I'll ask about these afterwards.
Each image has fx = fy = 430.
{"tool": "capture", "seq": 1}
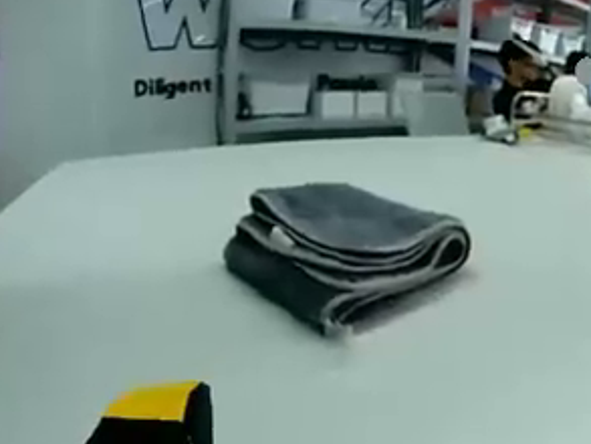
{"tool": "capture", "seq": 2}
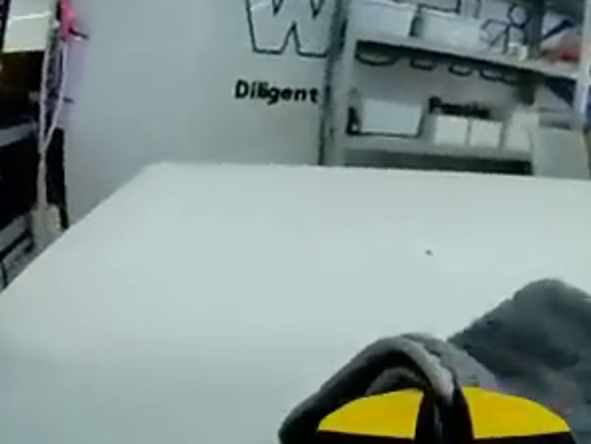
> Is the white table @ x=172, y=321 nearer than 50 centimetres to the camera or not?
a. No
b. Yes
b. Yes
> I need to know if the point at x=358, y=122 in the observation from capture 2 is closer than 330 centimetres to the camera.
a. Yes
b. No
a. Yes
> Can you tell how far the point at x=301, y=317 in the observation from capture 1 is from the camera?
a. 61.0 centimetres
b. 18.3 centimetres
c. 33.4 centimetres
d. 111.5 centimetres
c. 33.4 centimetres
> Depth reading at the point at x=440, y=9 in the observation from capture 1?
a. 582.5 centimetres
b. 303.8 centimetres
b. 303.8 centimetres
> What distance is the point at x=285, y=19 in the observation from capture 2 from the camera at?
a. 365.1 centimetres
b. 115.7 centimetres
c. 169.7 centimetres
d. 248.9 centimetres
d. 248.9 centimetres
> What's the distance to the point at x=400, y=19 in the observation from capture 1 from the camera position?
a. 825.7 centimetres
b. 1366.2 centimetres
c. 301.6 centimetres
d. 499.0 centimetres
c. 301.6 centimetres
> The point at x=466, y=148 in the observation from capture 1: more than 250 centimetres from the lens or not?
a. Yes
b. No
b. No
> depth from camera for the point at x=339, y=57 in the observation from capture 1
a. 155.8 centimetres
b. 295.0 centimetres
b. 295.0 centimetres
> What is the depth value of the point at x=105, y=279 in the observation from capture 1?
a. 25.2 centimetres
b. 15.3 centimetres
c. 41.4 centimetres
c. 41.4 centimetres
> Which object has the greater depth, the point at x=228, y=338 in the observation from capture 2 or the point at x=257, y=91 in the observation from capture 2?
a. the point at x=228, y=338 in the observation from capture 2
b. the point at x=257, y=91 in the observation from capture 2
b. the point at x=257, y=91 in the observation from capture 2
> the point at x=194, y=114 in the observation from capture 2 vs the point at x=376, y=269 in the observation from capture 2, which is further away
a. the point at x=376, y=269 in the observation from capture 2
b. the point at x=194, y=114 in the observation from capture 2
b. the point at x=194, y=114 in the observation from capture 2
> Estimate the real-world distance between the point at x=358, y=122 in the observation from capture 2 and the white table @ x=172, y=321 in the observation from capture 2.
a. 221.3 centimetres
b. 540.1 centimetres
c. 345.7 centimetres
a. 221.3 centimetres
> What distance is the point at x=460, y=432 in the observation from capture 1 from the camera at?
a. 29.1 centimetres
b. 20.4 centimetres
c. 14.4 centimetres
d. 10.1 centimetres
b. 20.4 centimetres
